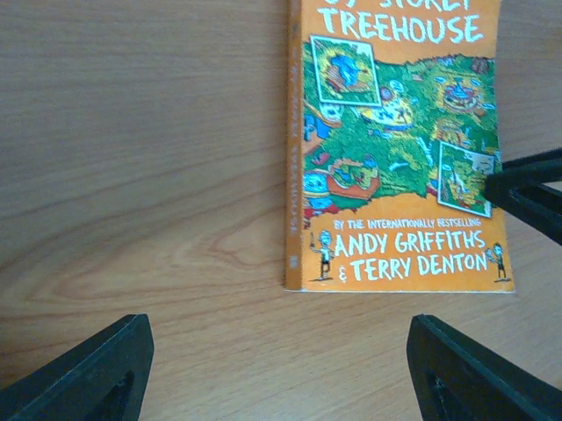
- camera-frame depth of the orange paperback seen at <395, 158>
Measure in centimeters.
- 18.3 centimeters
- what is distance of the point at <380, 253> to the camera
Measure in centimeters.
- 16.8 centimeters
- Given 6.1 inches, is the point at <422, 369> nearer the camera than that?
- Yes
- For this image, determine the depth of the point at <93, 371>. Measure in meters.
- 0.071 meters
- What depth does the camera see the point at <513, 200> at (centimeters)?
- 18.5 centimeters
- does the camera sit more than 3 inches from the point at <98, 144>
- Yes
